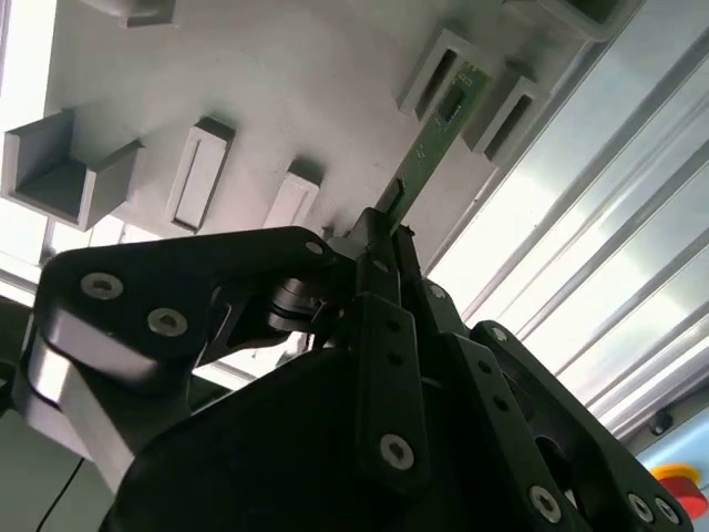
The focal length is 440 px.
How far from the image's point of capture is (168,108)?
0.204m

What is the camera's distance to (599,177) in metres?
0.220

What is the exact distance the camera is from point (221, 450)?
6.1cm

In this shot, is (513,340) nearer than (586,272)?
Yes

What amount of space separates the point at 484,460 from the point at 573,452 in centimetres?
3.6

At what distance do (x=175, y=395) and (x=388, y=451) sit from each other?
3.7 centimetres

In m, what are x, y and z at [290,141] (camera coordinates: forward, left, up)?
(0.209, 0.030, 0.058)

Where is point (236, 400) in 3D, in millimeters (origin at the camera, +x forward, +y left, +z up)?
(70, 19, -22)

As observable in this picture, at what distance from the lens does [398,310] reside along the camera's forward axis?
10.1 centimetres

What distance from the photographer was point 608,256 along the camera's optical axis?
0.243 metres

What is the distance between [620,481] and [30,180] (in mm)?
242

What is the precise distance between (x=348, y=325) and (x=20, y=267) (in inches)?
10.45

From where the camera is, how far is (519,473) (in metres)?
0.069

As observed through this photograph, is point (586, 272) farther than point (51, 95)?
Yes

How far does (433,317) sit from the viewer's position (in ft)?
0.378

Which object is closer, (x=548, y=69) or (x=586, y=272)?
(x=548, y=69)

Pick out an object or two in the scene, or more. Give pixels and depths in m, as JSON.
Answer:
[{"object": "grey plastic tray", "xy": [277, 78], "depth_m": 0.195}]

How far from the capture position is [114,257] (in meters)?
0.081
